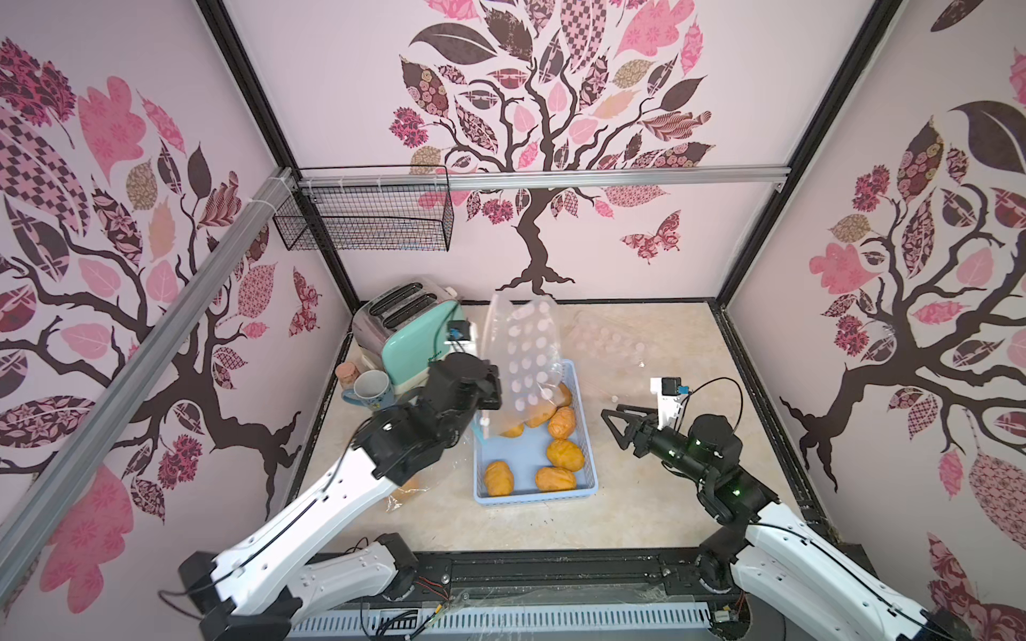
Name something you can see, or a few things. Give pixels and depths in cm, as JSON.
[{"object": "small pink cup", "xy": [347, 372], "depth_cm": 92.7}, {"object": "orange potato", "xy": [565, 454], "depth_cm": 85.8}]
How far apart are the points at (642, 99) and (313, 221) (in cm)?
83.5
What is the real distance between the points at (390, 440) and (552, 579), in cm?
51.8
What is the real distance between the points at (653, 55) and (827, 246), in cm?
55.5
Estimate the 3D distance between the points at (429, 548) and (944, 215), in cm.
108.5
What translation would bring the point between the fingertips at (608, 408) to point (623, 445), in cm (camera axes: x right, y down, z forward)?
1.0, 5.0, -7.5
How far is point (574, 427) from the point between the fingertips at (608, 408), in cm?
21.0
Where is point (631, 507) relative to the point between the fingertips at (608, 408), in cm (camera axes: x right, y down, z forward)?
6.9, 23.2, 9.3
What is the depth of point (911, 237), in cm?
67.3
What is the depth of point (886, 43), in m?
0.72
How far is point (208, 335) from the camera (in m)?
0.69
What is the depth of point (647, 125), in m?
0.88
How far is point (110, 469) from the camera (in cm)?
53.3
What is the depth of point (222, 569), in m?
0.39
